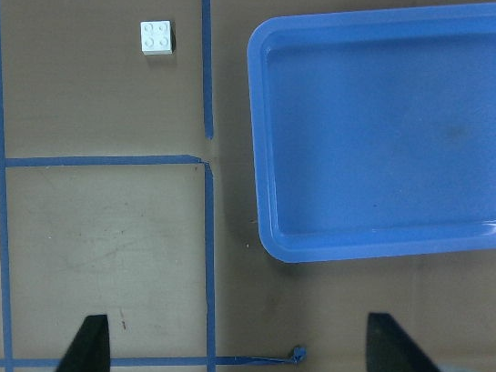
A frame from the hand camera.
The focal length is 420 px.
### With the gripper camera view in mind, would the white block located at (x=155, y=33) be narrower than 8 centimetres? Write 1 for yes and 0 for no.
1

### Pretend the robot grabs the white block located at (x=155, y=33) and brings it to the blue tray located at (x=373, y=102). Does the gripper carry it left or right in the frame?
Right

### To bring the white block located at (x=155, y=33) over to the blue tray located at (x=373, y=102), does the robot need to move it down or up in the image?
Down

